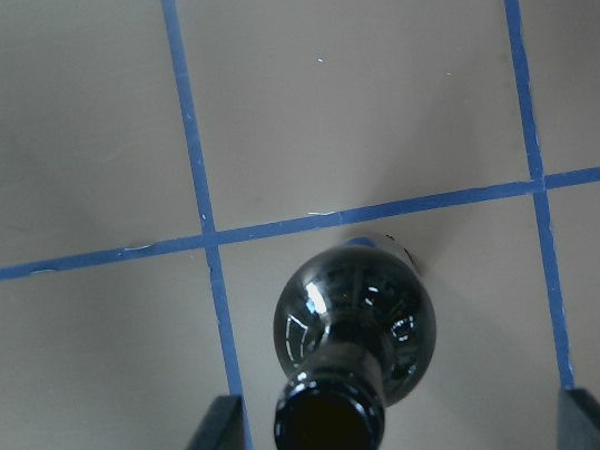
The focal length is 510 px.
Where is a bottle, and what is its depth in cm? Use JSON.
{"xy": [354, 319], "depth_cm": 19.5}
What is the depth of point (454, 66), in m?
0.365
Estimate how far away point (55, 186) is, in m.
0.389
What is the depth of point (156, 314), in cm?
38.9
